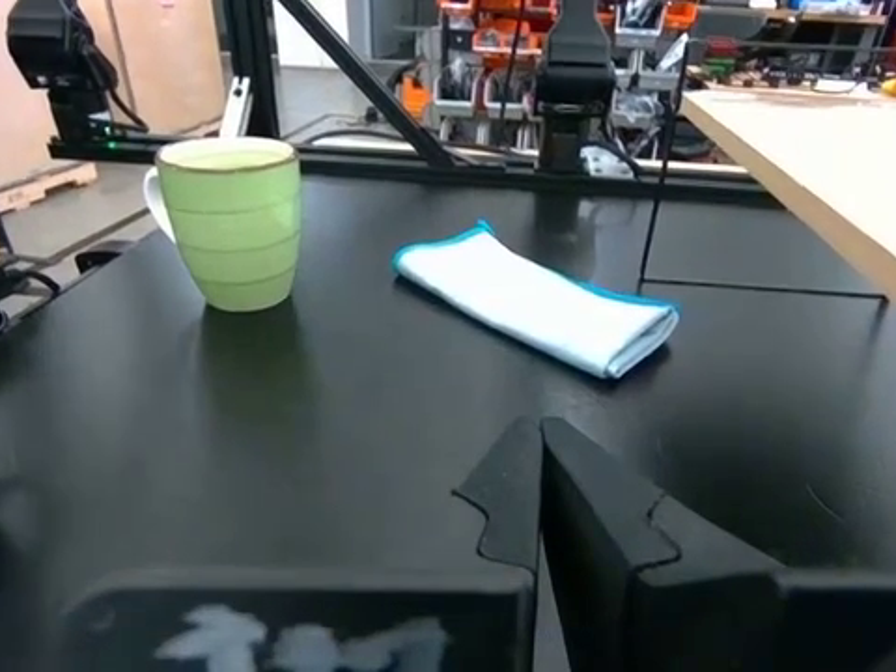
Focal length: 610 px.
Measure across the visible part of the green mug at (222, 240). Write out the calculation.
True size ≈ 12.2 cm
Edge pixels: (222, 139), (222, 308)
Size in pixels = 308 - 139 = 169 px
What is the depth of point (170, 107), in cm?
318.6
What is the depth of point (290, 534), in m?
0.27
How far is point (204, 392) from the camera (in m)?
0.36
